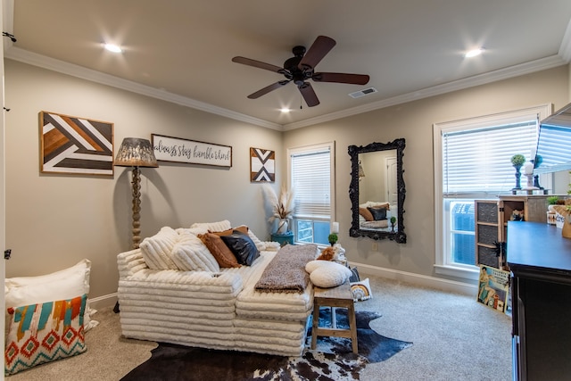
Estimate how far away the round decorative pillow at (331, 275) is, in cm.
216.2
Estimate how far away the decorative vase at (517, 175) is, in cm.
258.6
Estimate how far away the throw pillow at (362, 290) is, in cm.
292.8
